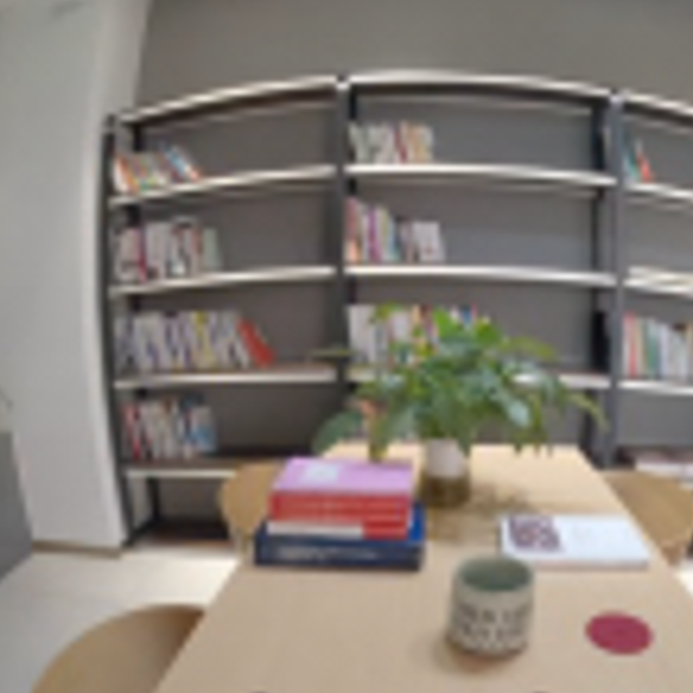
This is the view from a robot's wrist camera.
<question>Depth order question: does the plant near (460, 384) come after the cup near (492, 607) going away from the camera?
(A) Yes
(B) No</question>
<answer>A</answer>
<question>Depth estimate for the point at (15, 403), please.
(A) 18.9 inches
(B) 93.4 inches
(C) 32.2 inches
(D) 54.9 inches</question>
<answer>B</answer>
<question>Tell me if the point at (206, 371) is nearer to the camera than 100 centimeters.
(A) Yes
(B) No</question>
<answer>B</answer>
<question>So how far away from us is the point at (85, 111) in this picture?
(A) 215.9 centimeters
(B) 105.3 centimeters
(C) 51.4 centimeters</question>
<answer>A</answer>
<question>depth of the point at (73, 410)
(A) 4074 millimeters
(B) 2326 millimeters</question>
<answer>B</answer>
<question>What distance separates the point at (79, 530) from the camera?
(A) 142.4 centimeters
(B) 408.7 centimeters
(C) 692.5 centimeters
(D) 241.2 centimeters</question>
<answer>D</answer>
